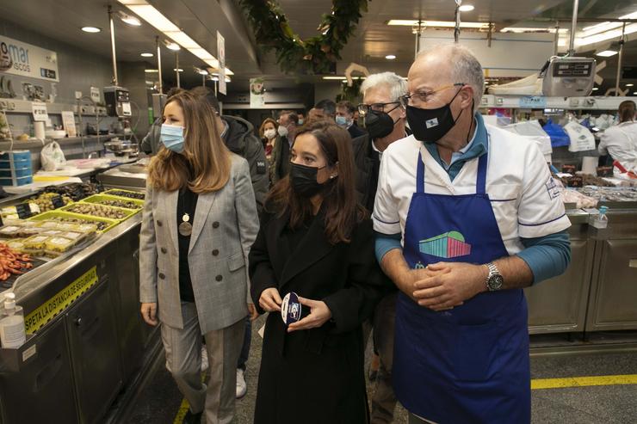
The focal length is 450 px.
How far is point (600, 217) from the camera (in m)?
3.210
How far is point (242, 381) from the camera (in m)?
2.884
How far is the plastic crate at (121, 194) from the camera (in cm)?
375.4
